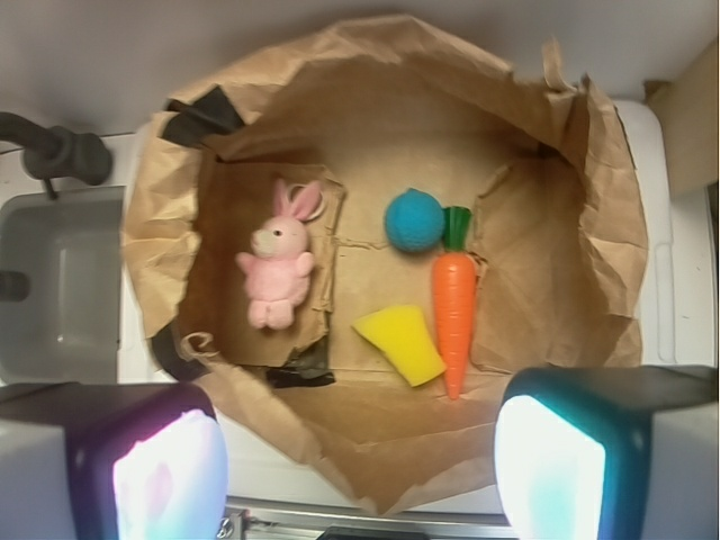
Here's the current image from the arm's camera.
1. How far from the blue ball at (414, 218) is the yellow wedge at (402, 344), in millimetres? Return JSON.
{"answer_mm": 80}
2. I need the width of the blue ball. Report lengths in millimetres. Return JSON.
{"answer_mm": 38}
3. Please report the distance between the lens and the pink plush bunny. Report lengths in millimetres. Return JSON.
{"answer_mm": 241}
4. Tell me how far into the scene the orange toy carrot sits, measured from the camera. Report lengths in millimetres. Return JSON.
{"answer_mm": 240}
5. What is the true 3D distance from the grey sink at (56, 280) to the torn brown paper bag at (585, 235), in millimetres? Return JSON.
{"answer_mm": 457}
